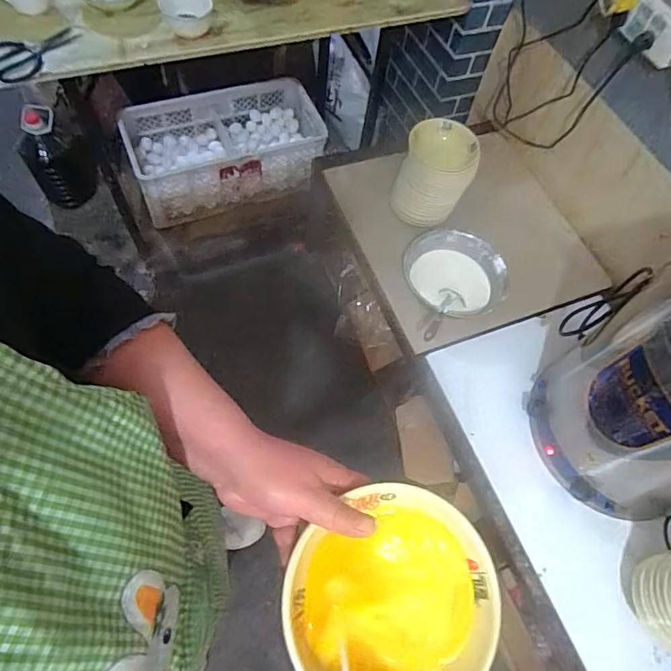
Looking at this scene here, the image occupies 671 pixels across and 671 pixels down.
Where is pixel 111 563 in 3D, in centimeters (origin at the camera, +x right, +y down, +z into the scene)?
(-12.4, 12.6, 27.0)

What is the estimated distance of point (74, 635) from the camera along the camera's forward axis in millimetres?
236

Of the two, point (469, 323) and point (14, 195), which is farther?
point (14, 195)

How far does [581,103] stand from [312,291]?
930mm

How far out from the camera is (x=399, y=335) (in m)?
1.217

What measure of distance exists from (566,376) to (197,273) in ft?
4.066

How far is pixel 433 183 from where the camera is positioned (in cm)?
113.6

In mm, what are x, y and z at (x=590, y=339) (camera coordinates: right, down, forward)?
(542, 9, 1040)

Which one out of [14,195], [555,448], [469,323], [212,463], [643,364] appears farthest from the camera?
[14,195]

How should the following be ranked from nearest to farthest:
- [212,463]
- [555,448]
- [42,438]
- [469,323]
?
[42,438], [212,463], [555,448], [469,323]

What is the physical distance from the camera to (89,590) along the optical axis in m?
0.255

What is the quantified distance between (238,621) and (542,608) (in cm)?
73.2

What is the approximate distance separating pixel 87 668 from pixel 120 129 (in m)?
1.812

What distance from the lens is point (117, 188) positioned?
1.643 m

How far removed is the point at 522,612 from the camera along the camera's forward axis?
3.755ft

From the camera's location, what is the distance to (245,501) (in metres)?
0.371

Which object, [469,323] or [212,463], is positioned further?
[469,323]

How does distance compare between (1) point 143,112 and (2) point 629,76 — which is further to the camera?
(1) point 143,112

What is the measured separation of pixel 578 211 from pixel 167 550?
1.368m

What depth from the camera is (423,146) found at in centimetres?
116.1

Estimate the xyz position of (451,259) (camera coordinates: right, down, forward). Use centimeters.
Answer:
(28.8, -19.0, 121.7)

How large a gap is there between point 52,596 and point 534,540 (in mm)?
967

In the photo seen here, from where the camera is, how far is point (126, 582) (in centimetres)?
28.0
